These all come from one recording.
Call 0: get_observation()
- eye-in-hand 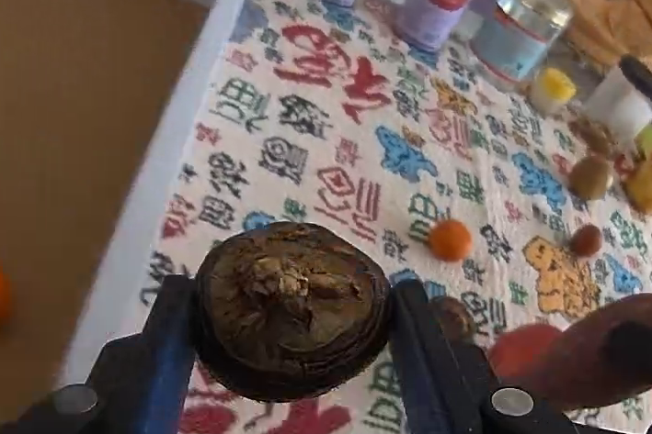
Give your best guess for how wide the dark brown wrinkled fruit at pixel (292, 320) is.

My estimate is 3.9 cm.

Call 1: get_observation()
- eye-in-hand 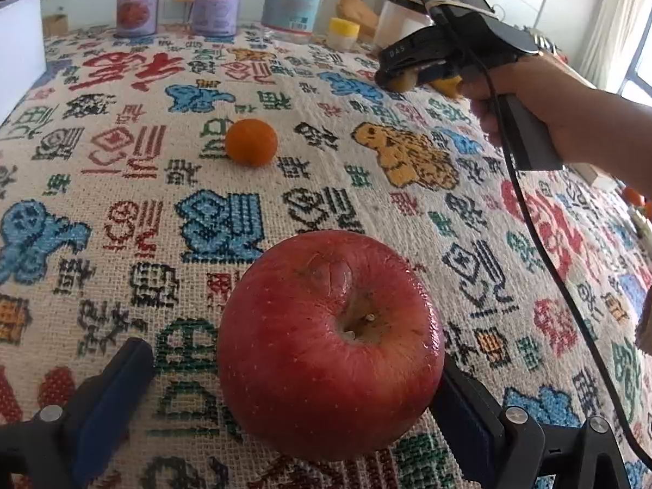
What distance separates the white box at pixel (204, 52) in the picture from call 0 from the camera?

28.5 cm or so.

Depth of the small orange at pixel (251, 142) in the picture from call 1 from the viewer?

18.5 cm or so.

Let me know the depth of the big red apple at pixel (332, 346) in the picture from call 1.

It's 7.7 cm away.

